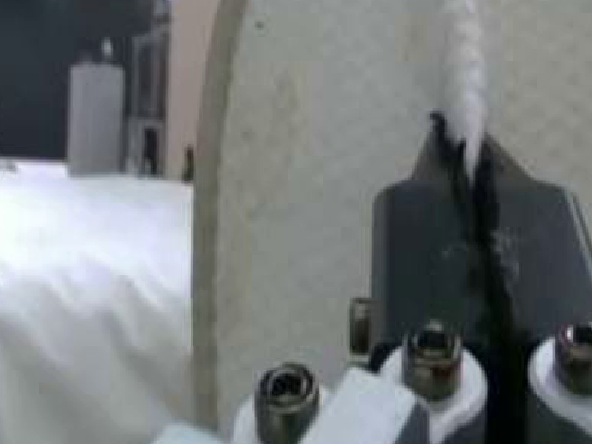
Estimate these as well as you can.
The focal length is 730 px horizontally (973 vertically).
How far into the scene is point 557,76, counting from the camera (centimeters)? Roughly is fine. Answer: Approx. 13 centimeters
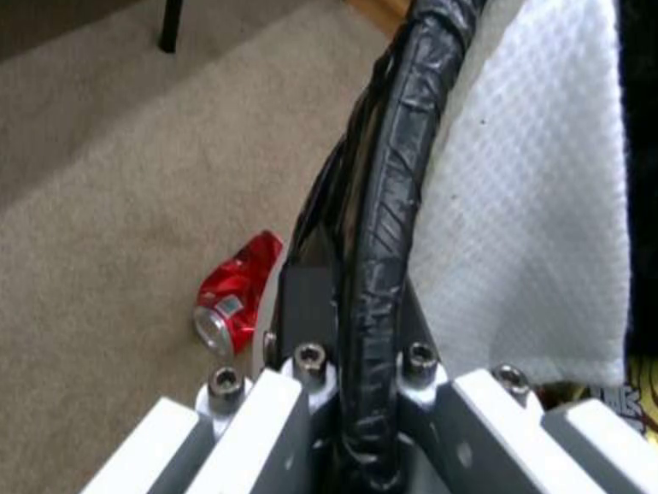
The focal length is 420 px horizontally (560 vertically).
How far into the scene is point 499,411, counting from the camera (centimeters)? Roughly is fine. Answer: Approx. 8 centimeters
